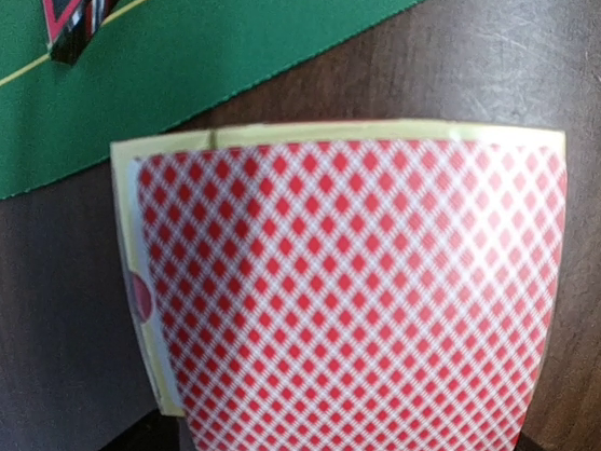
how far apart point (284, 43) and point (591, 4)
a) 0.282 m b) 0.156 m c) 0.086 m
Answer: c)
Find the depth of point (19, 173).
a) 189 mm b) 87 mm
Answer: b)
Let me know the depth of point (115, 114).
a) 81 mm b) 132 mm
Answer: a)
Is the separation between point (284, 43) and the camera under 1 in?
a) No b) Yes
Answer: a)
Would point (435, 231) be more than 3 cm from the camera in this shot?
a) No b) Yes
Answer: b)
